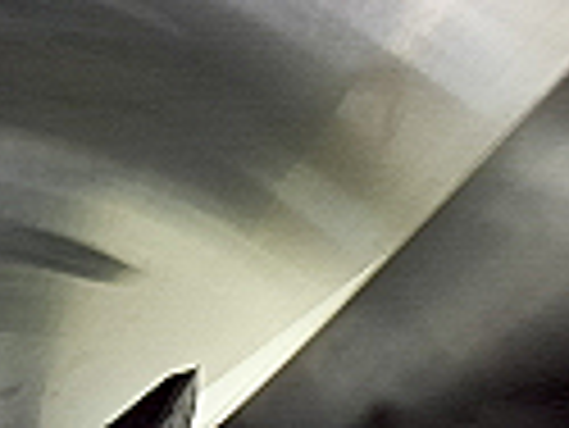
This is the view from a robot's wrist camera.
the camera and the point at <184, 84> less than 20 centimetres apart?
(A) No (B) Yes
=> B
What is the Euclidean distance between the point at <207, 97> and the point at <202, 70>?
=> 0.8 centimetres
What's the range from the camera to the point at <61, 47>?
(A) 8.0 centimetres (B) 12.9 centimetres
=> A
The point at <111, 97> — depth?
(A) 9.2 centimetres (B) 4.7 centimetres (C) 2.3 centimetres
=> A
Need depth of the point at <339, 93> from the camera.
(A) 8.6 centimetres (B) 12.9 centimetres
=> B
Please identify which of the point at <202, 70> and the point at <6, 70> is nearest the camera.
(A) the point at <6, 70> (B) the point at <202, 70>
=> A
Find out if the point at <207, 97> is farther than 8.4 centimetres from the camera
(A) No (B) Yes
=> B
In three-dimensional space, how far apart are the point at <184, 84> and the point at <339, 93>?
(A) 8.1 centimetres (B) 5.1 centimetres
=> B
